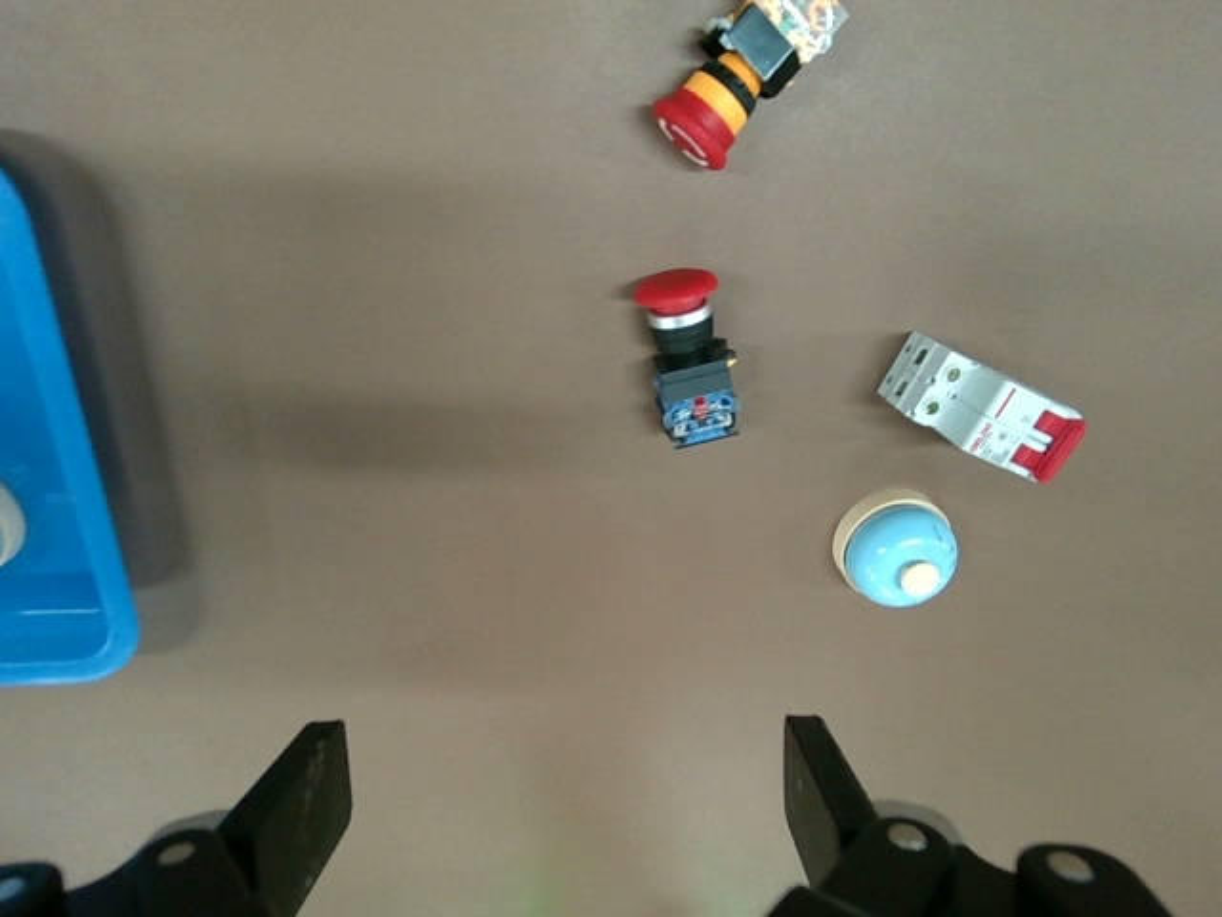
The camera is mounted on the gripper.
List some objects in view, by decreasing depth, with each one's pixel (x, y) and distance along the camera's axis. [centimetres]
1. blue plastic tray: [67, 614], 38.4 cm
2. blue round button: [900, 554], 38.3 cm
3. white round object: [921, 579], 38.3 cm
4. white round object: [12, 520], 35.6 cm
5. white circuit breaker: [984, 411], 32.2 cm

